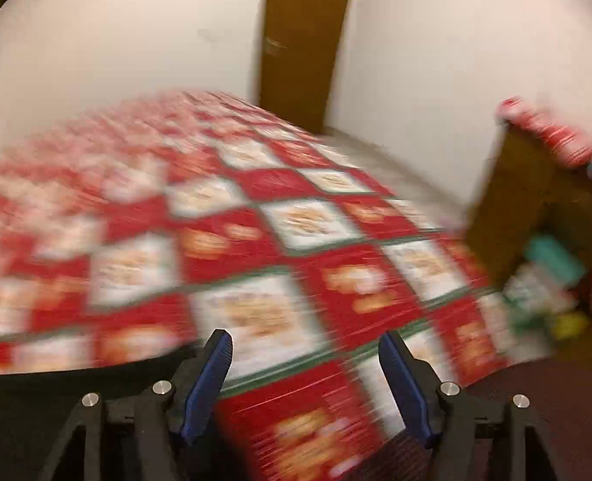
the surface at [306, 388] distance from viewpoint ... 0.16 m.
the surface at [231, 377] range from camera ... 0.16 m.
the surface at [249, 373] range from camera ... 0.16 m.
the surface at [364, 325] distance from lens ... 0.20 m.
